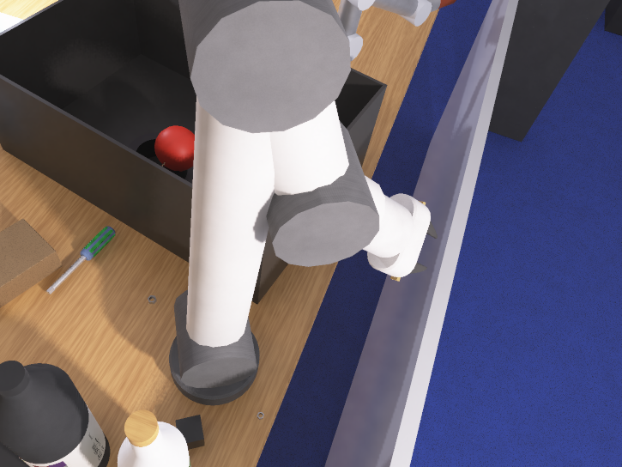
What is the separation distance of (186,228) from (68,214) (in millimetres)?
268

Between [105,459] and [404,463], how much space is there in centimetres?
42.0

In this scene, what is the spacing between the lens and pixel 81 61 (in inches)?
44.07

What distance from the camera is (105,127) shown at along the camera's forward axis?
1124mm

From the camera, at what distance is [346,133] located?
0.556 metres

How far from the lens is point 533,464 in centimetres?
148.5

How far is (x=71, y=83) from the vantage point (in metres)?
1.125

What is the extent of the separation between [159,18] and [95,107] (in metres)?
0.235

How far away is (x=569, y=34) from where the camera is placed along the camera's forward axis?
1.861 metres

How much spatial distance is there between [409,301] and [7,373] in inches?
24.47

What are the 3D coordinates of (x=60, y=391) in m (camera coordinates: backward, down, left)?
(-0.565, 0.165, 0.262)

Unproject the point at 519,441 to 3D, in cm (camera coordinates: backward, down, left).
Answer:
(-151.7, 57.7, -57.9)

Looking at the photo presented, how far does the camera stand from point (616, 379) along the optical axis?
65.84 inches

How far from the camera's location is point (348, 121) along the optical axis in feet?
3.551

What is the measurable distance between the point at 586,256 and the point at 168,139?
159.4 centimetres

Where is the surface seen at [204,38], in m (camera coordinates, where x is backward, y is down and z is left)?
(-0.320, -0.115, 0.063)

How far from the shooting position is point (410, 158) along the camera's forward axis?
2.110m

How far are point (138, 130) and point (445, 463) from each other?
1144 millimetres
